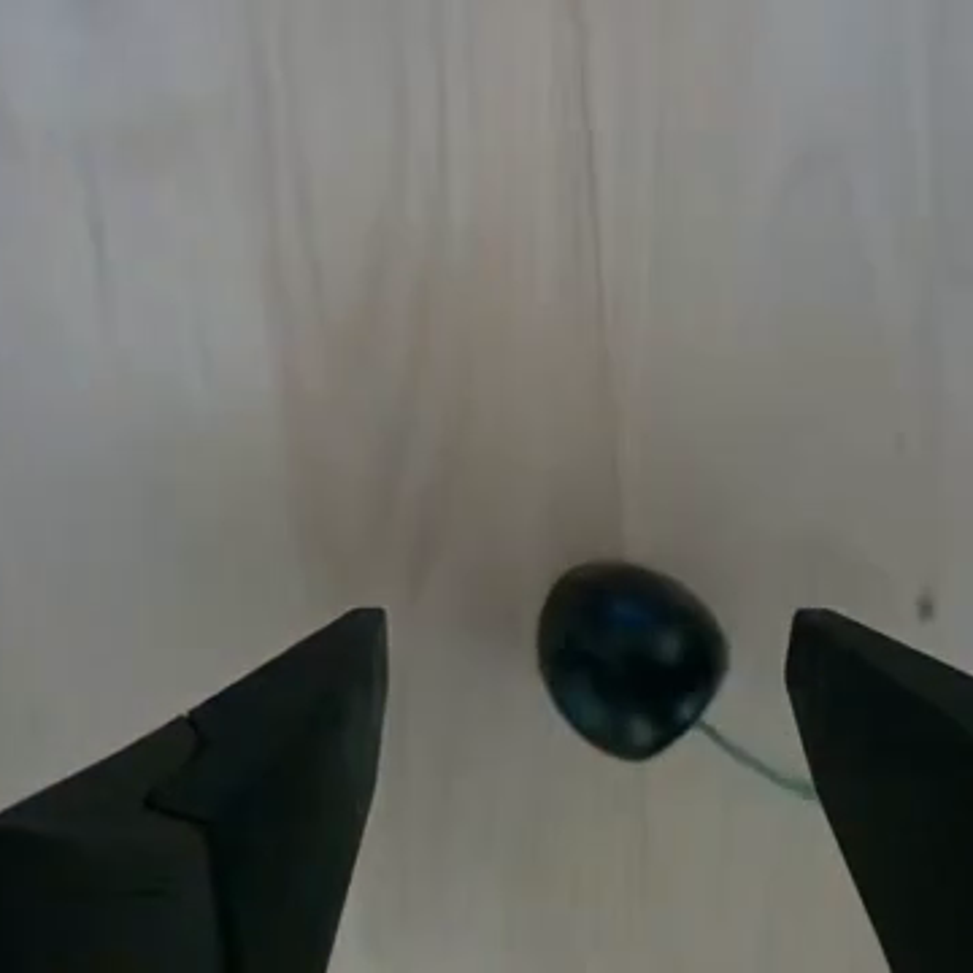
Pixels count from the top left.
To line the hand up with the small dark berry, how far left or right, and how far up or down? -> Right 0.8 cm and down 0.0 cm.
From the camera, how far is the small dark berry? -> 10.8 cm.
